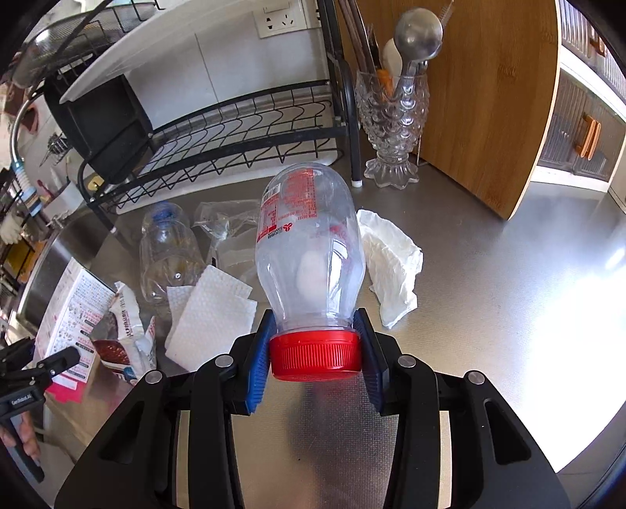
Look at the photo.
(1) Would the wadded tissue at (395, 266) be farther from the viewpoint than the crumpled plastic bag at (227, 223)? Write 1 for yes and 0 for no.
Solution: 0
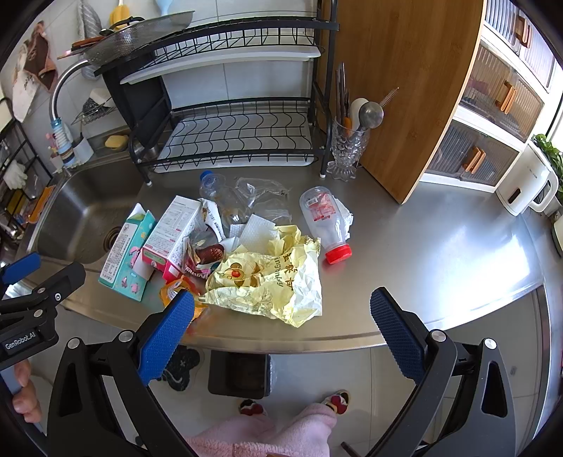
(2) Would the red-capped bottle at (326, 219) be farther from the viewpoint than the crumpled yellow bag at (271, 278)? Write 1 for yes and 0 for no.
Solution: 1
